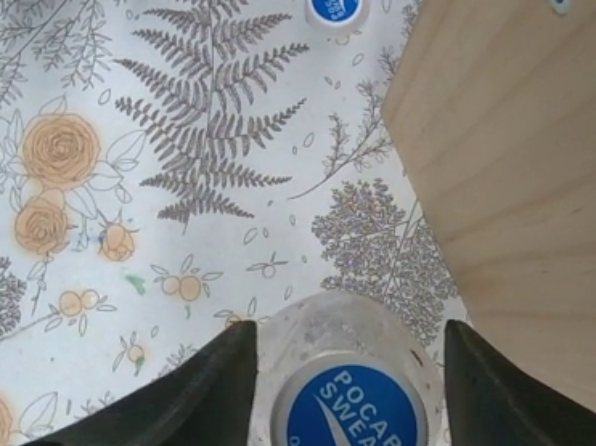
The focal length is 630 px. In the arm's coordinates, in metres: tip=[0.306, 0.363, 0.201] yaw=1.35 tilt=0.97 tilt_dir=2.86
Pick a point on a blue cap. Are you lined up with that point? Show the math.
Blue cap: pixel (352, 432)
Spot straight below the gripper: (349, 336)
Gap right in the picture ≈ -0.002 m
Gap up in the picture ≈ -0.016 m
Picture right, in the arm's axes = (cos(yaw), sin(yaw)) = (cos(1.35), sin(1.35)) = (0.219, 0.976)
Picture up, in the arm's axes = (-sin(yaw), cos(yaw)) = (-0.976, 0.219)
Move = gap right * picture right + gap up * picture up = -0.002 * (0.219, 0.976) + (-0.016) * (-0.976, 0.219) = (0.015, -0.005) m
New position = tip + move = (0.306, 0.363) + (0.015, -0.005) = (0.321, 0.358) m
Length of the move = sqrt(0.015^2 + (-0.005)^2) = 0.016 m
Lined up (within 0.02 m)? 0.016 < 0.02, so yes
